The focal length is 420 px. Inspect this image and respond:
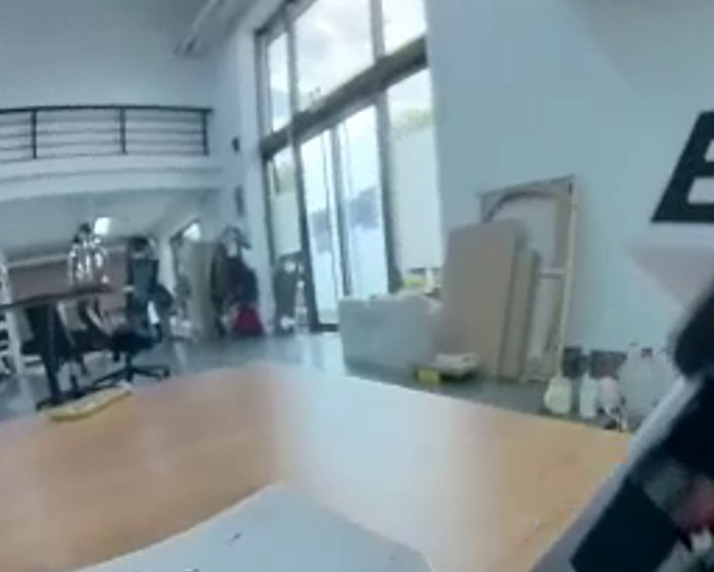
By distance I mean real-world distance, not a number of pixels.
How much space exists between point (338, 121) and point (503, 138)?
217.3cm

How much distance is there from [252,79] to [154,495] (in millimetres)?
5967

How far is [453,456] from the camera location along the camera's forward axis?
0.348 metres

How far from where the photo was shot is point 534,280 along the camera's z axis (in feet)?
7.959

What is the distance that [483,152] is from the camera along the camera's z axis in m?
2.807

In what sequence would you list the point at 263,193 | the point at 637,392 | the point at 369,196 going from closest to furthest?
the point at 637,392, the point at 369,196, the point at 263,193

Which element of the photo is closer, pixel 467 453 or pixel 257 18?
pixel 467 453

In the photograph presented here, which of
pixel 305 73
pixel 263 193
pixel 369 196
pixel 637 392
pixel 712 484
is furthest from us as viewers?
pixel 263 193

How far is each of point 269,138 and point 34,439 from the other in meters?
5.267

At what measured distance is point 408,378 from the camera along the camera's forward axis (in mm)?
2653

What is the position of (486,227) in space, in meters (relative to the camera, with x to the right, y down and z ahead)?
(0.831, -0.402, 2.716)

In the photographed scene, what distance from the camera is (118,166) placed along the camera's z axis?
17.517 ft

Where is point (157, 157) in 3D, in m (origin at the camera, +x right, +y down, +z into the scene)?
(-2.644, -1.771, 5.617)

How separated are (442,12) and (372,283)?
2389 mm

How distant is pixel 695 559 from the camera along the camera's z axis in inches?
2.36

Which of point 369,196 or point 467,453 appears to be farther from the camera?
point 369,196

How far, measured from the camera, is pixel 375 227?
4.113 meters

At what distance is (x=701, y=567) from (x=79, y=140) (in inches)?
252.71

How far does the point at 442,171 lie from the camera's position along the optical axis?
3104 millimetres

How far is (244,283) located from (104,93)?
3.087m

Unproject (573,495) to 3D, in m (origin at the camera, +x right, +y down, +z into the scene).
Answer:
(0.155, 0.146, 0.251)

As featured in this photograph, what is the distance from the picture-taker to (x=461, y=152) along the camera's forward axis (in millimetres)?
2956

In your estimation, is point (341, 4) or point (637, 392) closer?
point (637, 392)
